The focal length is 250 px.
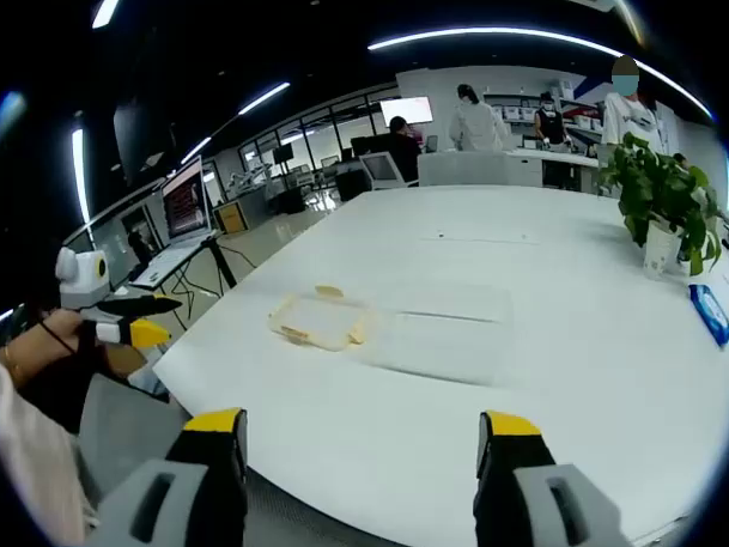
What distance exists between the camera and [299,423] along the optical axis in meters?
0.250

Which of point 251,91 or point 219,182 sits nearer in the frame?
point 251,91

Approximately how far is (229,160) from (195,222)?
5.690 meters

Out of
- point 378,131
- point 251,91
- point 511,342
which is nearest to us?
point 511,342

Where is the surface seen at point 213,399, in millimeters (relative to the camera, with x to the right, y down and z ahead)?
(-231, 188, 298)

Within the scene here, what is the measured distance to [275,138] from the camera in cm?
494.3

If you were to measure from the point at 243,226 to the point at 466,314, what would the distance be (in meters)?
4.781

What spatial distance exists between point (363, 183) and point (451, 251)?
370.2 cm

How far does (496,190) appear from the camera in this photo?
88.7 cm

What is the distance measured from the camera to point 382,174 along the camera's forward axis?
2.168 meters

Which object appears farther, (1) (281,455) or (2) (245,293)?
(2) (245,293)

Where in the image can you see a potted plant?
[663,201]

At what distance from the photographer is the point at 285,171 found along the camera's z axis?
4.922 meters

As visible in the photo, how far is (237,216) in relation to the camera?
4.250 m

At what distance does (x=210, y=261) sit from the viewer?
343.9cm

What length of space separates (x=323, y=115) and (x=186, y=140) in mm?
3056

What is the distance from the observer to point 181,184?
629 mm

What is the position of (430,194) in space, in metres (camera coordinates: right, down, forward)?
(0.272, -0.330, 0.987)
